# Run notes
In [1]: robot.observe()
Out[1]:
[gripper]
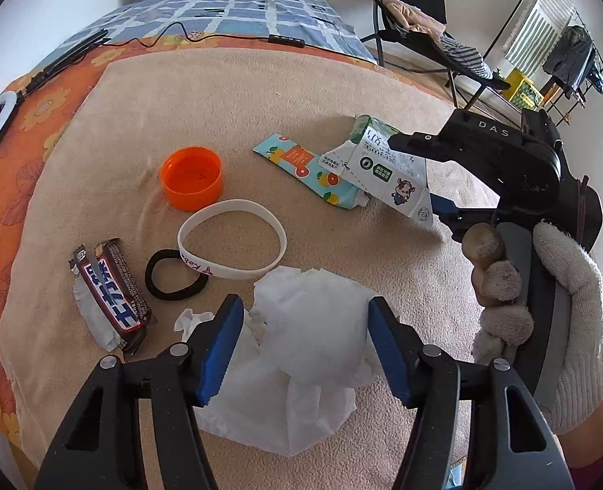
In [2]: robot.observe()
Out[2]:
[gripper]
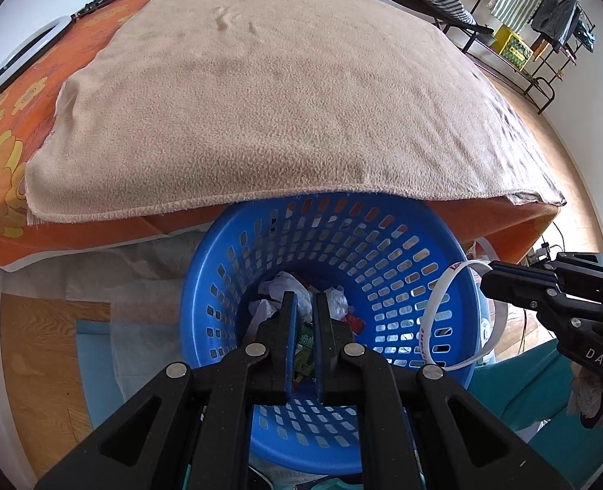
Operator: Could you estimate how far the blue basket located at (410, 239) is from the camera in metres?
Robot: 0.251m
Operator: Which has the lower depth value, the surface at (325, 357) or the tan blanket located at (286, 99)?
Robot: The surface at (325, 357)
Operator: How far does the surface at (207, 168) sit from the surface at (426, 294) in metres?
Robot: 0.250m
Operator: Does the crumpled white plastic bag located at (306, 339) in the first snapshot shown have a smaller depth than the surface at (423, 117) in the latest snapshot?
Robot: Yep
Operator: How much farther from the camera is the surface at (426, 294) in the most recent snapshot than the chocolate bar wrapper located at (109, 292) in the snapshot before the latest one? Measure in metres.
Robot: 0.133m
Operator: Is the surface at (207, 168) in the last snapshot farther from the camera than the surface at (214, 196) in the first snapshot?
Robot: Nope
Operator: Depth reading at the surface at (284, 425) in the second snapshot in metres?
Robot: 0.187m
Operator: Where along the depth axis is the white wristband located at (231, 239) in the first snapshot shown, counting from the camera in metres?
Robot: 0.173m
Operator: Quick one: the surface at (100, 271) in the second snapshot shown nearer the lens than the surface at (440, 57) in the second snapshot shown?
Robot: Nope
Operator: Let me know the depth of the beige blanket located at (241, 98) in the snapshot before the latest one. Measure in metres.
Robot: 0.240m
